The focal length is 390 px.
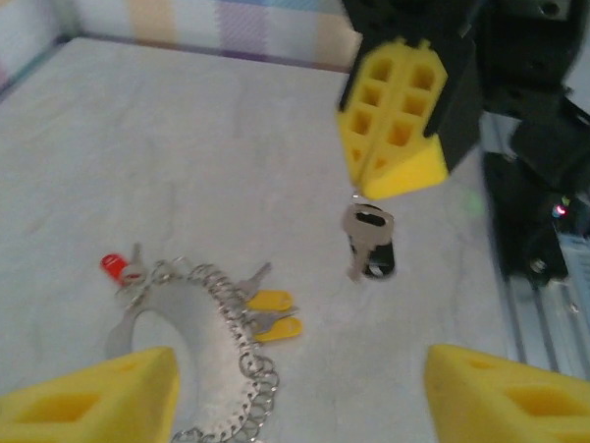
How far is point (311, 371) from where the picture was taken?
1.153 feet

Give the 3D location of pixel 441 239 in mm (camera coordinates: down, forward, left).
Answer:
(21, 451, -172)

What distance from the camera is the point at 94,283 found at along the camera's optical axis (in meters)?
0.398

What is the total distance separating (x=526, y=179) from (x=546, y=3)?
31.9 centimetres

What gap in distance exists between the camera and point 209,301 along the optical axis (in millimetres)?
390

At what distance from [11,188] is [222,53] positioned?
0.440 metres

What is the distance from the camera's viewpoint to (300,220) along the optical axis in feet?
1.511

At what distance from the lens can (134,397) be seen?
2.82 inches

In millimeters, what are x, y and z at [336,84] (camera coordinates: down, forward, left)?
(-229, 645, -69)

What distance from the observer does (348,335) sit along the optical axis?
375 millimetres

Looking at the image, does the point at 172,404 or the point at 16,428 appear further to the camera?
the point at 172,404

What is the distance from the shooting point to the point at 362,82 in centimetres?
16.9

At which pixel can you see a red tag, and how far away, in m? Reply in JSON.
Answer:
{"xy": [113, 265], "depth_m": 0.410}

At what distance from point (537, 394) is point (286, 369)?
0.304 meters

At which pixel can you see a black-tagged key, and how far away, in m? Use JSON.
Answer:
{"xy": [369, 241], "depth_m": 0.185}

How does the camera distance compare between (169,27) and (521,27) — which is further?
(169,27)

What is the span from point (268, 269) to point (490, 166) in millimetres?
324

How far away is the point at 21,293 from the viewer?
0.388 metres
